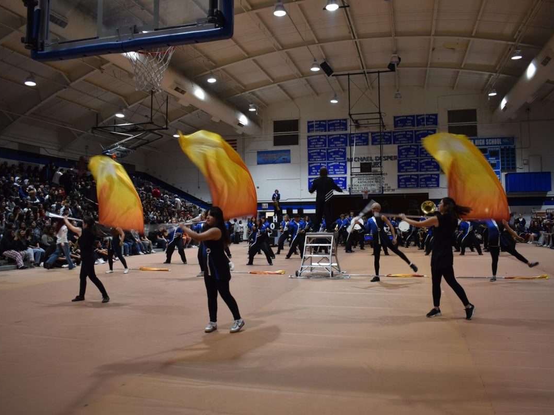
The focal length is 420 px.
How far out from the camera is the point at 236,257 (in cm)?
1809

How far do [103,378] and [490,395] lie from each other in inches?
136

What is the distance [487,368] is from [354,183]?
2548 centimetres

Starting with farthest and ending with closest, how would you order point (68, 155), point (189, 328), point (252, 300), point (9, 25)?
1. point (68, 155)
2. point (9, 25)
3. point (252, 300)
4. point (189, 328)

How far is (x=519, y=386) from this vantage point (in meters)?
3.65

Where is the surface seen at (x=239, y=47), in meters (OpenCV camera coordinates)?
(-1.83, -7.84, 20.31)

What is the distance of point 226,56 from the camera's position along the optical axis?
21.1 m

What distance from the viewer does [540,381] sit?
3.77 m

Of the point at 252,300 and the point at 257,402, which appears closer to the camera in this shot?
the point at 257,402

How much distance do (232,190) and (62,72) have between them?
52.6ft

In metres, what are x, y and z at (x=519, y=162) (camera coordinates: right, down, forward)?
(15.95, -2.95, 27.47)

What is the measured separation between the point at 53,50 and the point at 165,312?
15.0 feet

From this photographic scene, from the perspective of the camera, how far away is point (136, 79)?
10512 millimetres

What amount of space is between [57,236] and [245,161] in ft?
61.7

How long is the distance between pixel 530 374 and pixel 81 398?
13.3 feet

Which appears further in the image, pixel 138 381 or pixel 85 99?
pixel 85 99

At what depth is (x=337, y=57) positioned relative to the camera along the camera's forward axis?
2299 cm

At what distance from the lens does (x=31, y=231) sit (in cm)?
1424

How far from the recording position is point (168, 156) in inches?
1341

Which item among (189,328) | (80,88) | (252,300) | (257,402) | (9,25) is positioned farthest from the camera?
(80,88)

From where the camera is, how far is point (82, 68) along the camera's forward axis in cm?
1919

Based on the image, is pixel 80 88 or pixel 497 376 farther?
pixel 80 88

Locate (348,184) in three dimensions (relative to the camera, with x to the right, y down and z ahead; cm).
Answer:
(504, -163, 2933)
